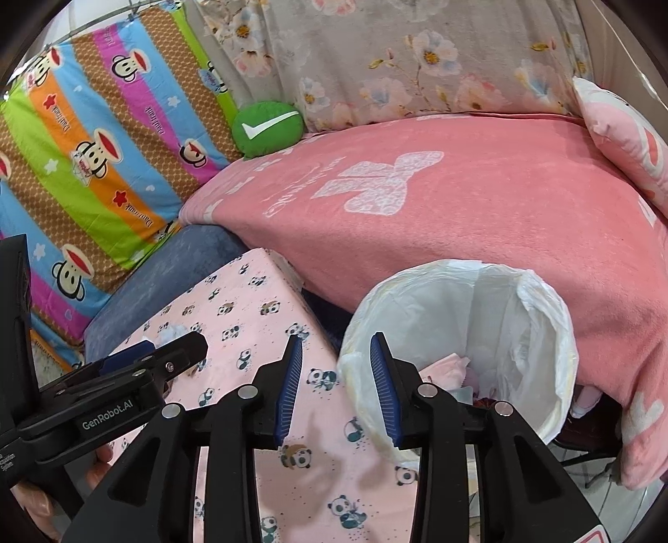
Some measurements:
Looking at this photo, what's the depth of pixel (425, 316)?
Pixel (425, 316) sits about 35.4 cm away.
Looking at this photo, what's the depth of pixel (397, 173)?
Pixel (397, 173) sits about 47.2 cm away.
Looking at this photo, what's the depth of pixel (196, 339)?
Pixel (196, 339) sits about 14.0 cm away.
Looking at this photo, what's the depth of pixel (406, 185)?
Pixel (406, 185) sits about 43.0 cm away.
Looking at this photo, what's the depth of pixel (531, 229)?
Pixel (531, 229) sits about 25.9 cm away.
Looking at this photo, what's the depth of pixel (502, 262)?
Pixel (502, 262) sits about 26.2 cm away.
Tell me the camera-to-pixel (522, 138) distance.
That's 42.8 cm.
